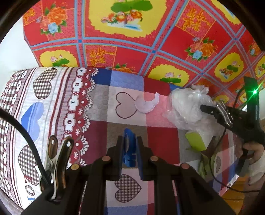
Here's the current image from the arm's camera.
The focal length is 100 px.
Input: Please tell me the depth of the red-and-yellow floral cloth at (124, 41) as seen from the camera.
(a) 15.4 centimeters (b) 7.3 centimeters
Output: a
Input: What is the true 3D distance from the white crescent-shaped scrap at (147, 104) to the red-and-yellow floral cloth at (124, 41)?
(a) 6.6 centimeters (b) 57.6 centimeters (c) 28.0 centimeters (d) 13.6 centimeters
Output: d
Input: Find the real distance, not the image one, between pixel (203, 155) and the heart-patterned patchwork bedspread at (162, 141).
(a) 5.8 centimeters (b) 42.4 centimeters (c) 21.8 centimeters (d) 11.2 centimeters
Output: d
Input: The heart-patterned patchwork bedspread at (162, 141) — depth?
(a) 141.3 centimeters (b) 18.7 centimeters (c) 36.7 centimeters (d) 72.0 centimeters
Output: b
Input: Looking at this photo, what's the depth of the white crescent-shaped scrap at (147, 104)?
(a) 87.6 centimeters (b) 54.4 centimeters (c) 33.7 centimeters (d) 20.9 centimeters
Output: d
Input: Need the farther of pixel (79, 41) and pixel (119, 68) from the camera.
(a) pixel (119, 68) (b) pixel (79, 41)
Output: a
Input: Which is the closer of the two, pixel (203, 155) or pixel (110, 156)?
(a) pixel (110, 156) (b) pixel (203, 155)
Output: a
